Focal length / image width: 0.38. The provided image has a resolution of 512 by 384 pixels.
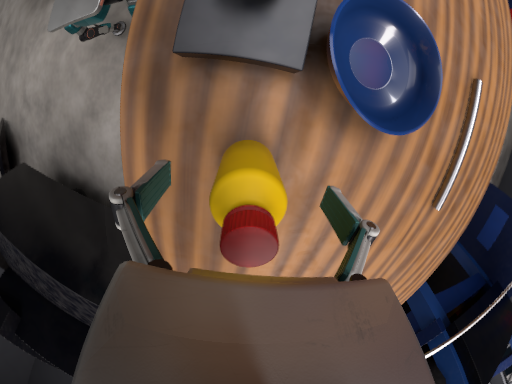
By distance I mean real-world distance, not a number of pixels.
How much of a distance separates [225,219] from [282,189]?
0.046 m

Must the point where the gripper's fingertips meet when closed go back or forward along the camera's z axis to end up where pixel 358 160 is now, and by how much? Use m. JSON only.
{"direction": "forward", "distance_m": 0.050}

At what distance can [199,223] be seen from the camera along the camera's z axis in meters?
0.259

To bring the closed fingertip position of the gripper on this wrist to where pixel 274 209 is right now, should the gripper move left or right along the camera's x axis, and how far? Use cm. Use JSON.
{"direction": "right", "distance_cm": 1.8}

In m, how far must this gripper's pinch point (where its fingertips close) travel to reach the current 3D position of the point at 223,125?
0.075

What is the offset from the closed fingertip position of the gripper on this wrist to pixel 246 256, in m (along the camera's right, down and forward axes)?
(0.000, 0.045, -0.064)

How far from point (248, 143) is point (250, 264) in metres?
0.120

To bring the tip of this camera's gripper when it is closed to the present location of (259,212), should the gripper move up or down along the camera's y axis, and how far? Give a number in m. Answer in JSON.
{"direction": "down", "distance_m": 0.019}

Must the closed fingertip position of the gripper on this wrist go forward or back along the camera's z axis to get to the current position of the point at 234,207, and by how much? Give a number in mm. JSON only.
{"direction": "back", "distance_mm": 49}

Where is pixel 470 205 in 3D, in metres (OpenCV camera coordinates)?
(0.584, 0.037, 0.289)

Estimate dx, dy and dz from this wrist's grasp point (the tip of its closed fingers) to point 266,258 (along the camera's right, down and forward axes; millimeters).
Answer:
(12, 46, -62)

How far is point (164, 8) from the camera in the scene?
0.403ft

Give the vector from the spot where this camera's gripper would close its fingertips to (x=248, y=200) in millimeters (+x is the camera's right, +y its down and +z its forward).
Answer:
(1, 12, -49)

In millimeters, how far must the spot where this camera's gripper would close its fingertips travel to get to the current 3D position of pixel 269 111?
82

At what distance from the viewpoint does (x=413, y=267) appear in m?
0.377

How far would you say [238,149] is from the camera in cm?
17.4

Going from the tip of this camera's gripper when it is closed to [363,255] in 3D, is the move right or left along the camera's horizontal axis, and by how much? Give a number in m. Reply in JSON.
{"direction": "right", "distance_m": 0.073}

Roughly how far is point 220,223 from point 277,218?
0.139 ft

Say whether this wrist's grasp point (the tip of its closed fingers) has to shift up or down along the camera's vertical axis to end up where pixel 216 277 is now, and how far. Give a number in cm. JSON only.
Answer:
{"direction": "down", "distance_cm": 3.4}

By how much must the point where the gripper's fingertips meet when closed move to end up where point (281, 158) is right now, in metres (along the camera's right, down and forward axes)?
(0.035, -0.031, 0.046)
